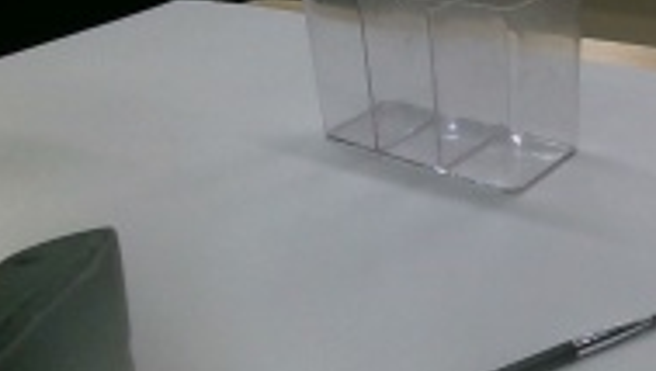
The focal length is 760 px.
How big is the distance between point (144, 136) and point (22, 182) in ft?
0.227

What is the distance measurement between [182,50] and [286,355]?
1.264ft

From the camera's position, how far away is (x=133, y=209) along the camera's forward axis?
369 mm

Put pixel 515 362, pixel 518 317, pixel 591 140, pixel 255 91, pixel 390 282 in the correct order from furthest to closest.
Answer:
pixel 255 91 → pixel 591 140 → pixel 390 282 → pixel 518 317 → pixel 515 362

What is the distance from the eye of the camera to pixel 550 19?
309 millimetres

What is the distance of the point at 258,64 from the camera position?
1.769 feet

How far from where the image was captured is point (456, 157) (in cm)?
34.4

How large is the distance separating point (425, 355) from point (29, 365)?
19.0 cm

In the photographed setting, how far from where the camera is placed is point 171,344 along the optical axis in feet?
0.897

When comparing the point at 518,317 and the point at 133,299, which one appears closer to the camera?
the point at 518,317

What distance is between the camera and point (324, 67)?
388 mm

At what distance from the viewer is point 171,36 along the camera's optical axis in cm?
63.2

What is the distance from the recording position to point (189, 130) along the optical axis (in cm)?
44.8

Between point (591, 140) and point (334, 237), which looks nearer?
point (334, 237)

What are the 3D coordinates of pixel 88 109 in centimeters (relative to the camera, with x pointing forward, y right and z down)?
(50.0, -14.9, -4.8)

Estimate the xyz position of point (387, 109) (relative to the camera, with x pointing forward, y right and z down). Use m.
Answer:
(0.365, 0.029, -0.037)

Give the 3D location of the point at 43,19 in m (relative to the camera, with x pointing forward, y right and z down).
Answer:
(1.108, -0.389, -0.230)

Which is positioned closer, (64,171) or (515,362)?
(515,362)

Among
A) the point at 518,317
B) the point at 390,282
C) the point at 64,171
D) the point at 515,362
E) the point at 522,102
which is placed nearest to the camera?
the point at 515,362

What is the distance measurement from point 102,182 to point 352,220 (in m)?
0.142

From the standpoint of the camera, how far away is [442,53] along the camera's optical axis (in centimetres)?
32.3

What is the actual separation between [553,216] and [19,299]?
266 mm

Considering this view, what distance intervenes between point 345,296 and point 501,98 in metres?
0.106
